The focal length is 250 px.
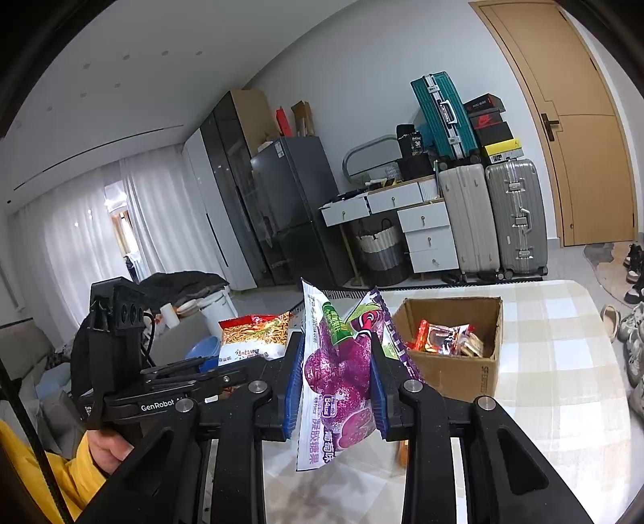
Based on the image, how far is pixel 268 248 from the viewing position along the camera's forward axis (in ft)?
9.195

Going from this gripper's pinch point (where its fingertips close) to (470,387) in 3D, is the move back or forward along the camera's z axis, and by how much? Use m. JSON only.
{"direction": "forward", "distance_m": 0.168}

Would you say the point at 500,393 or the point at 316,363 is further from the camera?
the point at 500,393

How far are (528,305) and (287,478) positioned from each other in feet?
1.964

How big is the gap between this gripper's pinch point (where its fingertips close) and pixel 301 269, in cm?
244.6

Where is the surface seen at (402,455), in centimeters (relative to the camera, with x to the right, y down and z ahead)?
(9.4, 24.0, 26.7)

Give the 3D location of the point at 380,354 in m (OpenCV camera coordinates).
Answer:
(0.019, 0.030, 0.095)

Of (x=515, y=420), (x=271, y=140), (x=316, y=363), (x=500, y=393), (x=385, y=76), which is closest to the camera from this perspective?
(x=316, y=363)

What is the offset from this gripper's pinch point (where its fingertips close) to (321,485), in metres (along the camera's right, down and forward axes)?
(-0.018, 0.253, 0.128)

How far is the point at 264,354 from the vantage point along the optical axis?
0.694 feet

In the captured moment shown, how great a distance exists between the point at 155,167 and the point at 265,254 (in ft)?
7.727

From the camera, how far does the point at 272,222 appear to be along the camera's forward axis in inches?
101.17

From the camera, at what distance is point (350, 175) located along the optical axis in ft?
7.588

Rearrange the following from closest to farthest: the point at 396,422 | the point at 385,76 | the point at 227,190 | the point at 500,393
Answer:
the point at 396,422 < the point at 500,393 < the point at 385,76 < the point at 227,190

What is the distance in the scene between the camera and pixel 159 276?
5.896ft

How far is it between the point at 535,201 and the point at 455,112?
0.779 m

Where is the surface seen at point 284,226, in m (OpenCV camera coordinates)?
(-0.491, -0.531, 2.421)

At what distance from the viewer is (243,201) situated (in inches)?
107.04

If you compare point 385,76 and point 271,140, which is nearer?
point 385,76

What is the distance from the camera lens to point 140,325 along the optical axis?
175 millimetres

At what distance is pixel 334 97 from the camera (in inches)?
80.04

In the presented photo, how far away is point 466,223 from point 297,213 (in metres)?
1.477

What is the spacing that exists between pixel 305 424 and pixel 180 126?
3.904 m

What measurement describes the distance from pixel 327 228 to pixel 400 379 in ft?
7.249

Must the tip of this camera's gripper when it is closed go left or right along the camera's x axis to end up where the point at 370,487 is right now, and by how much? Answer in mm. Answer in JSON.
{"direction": "right", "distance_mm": 47}

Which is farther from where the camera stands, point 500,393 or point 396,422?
point 500,393

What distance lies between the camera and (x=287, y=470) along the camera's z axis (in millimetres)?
295
